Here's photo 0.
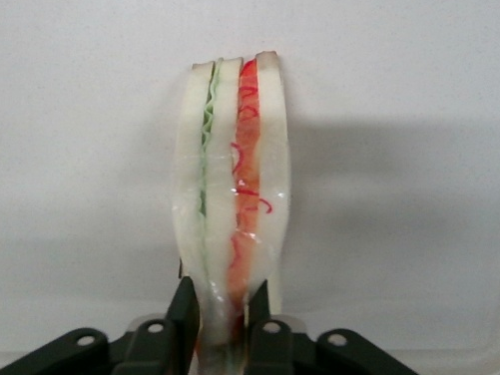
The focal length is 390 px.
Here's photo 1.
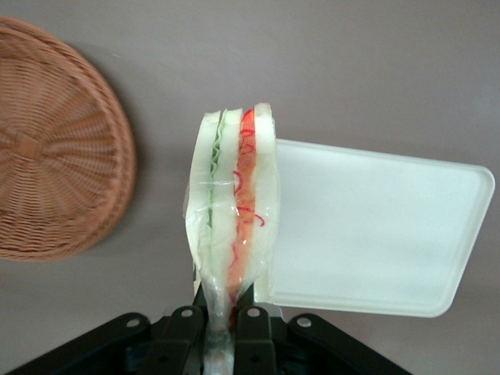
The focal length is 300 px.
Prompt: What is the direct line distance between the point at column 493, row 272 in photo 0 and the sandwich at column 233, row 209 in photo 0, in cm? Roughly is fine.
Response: ~19 centimetres

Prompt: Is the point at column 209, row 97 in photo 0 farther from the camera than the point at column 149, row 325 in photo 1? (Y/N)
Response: Y

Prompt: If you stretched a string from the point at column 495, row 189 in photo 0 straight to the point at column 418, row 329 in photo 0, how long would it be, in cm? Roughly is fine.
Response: ~10 centimetres

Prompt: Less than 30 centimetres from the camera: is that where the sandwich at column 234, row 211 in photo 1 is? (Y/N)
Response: Y

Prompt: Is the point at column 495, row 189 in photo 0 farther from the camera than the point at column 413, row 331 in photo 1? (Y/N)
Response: N

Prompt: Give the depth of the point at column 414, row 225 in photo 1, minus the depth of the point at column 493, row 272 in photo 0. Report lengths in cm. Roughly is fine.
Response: 24 centimetres

